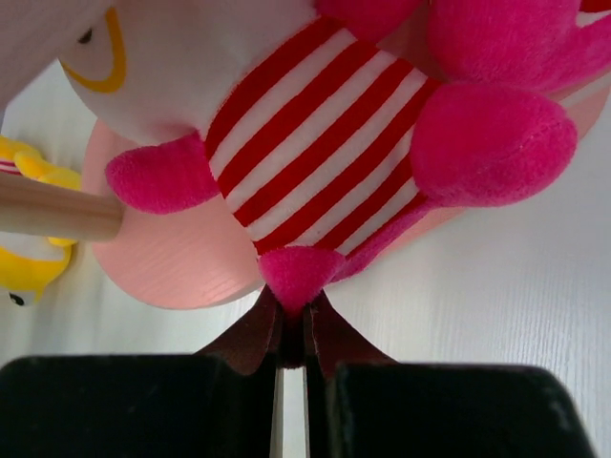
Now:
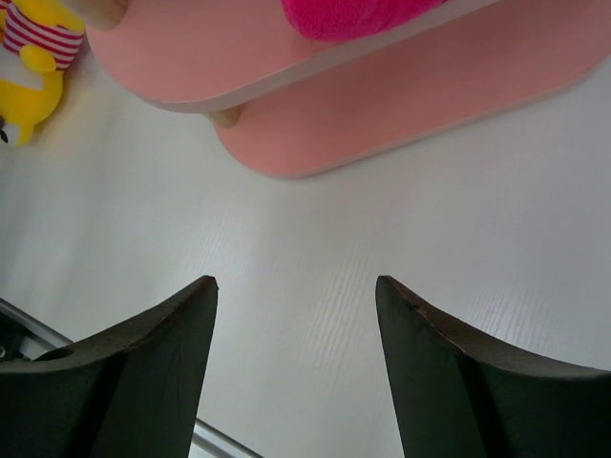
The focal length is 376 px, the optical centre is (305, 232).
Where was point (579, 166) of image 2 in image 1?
[599, 231]
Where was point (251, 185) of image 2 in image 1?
hidden
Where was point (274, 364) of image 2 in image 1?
out of view
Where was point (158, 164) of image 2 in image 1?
hidden
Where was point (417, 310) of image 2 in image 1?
on the gripper
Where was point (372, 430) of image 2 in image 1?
out of view
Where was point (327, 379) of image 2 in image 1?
out of view
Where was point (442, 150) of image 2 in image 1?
[453, 238]
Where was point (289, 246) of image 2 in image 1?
hidden
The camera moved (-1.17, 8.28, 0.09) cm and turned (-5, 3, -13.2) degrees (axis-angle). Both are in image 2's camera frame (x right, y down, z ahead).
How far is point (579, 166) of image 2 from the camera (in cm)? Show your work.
In image 1: (599, 231)
Lens distortion: small
Without the rotation = (599, 231) rotated by (5, -3, 13.2) degrees = (564, 261)
Shift in y = 261 − 166 = 95 px
Pixels from centre = 261 − 232 = 29 px
Depth = (focal length × move down − pixels from centre × move ahead) / shift = (376 × 8.28 − 29 × 0.09) / 95 = (3113.28 − 2.61) / 95 = 3110.67 / 95 = 32.7 cm
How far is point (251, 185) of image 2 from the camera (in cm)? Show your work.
In image 1: hidden, so can't triangulate
Estimated depth ≈ 40.5 cm
